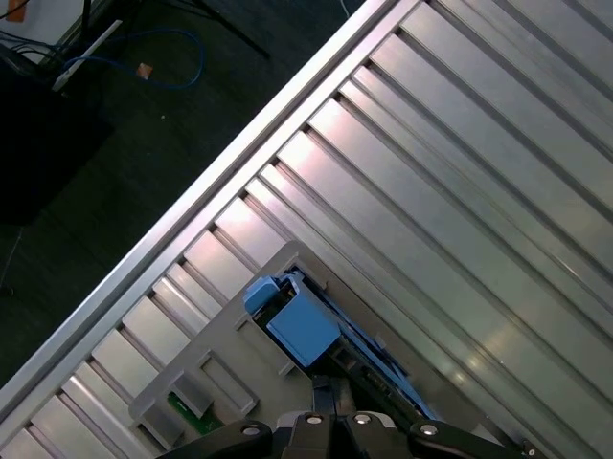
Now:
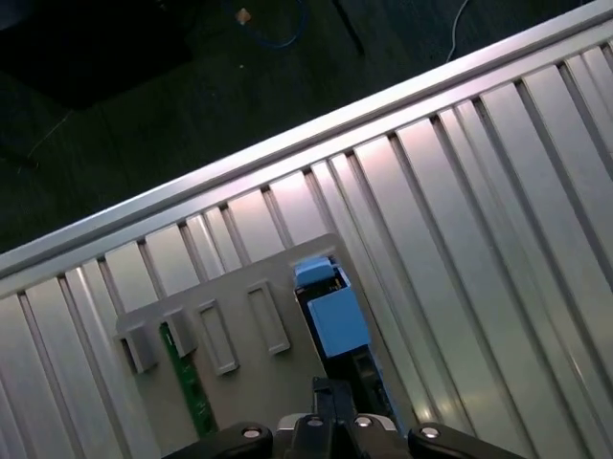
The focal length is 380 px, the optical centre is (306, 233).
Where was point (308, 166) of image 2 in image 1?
[243, 189]
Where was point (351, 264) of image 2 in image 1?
[321, 262]
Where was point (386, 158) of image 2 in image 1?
[311, 151]
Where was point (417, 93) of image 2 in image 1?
[312, 80]
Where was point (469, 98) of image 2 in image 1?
[361, 64]
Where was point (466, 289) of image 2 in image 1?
[435, 237]
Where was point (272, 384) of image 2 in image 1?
[297, 404]
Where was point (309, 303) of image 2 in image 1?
[268, 325]
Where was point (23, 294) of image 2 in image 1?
[30, 424]
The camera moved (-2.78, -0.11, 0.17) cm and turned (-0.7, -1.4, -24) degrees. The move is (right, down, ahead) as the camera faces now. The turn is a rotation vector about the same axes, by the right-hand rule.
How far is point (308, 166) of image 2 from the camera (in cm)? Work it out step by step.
In image 1: (243, 189)
Lens distortion: small
With the camera's turn undone = (243, 189) rotated by (0.7, 1.4, 24) degrees = (276, 165)
Shift in x = 276 - 308 = -32 px
Pixels from centre = 276 - 306 = -30 px
Depth = (focal length * move right - pixels from centre * move ahead) / shift = (380 * (-2.78) - (-30) * 0.17) / (-32) = (-1056.4 - (-5.1)) / (-32) = -1051.3 / (-32) = 32.9 cm
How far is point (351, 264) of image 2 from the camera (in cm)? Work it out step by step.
In image 1: (321, 262)
Lens distortion: small
With the camera's turn undone = (321, 262) rotated by (0.7, 1.4, 24) degrees = (318, 263)
Shift in x = 318 - 351 = -33 px
Pixels from centre = 318 - 306 = 12 px
Depth = (focal length * move right - pixels from centre * move ahead) / shift = (380 * (-2.78) - 12 * 0.17) / (-33) = (-1056.4 - 2.04) / (-33) = -1058.44 / (-33) = 32.1 cm
